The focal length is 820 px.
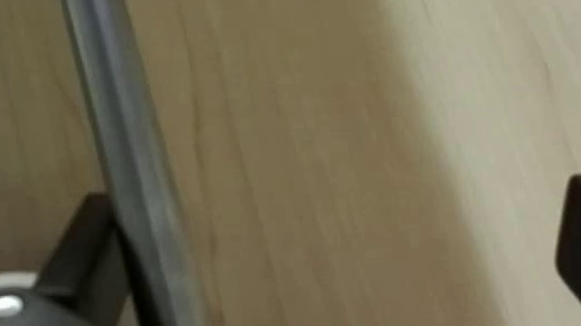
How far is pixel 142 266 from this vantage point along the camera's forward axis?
13.7cm

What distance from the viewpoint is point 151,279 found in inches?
5.34

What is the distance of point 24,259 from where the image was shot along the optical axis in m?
0.176

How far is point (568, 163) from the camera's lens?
1.144 feet

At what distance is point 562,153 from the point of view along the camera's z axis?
0.349 metres

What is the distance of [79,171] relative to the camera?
0.191 meters
